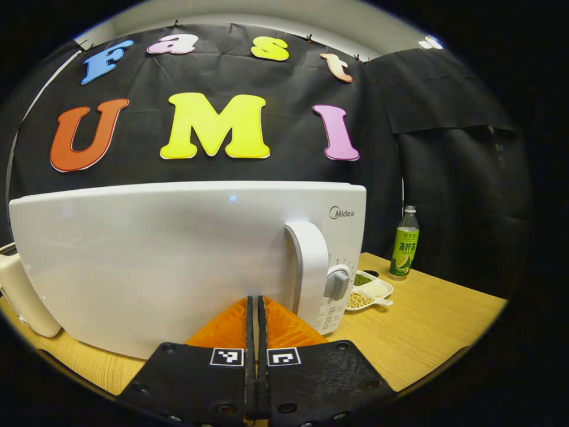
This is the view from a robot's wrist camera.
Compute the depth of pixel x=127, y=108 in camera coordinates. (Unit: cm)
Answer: The camera is separated from pixel x=127, y=108 by 35.9cm.
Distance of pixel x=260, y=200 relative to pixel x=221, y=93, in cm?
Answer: The real-world distance between pixel x=221, y=93 and pixel x=260, y=200 is approximately 62.7cm.
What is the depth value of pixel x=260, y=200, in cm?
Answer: Pixel x=260, y=200 appears at a camera distance of 13.2cm.
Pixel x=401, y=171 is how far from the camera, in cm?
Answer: Pixel x=401, y=171 lies at roughly 81.3cm from the camera.
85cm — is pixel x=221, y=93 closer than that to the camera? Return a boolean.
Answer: true
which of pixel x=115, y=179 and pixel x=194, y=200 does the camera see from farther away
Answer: Of pixel x=115, y=179 and pixel x=194, y=200, the one with the larger depth is pixel x=115, y=179.
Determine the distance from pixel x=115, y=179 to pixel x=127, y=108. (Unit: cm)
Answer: The Euclidean distance from pixel x=115, y=179 to pixel x=127, y=108 measures 28.5cm.
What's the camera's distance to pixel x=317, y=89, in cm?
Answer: From the lens, pixel x=317, y=89 is about 64.9cm away.
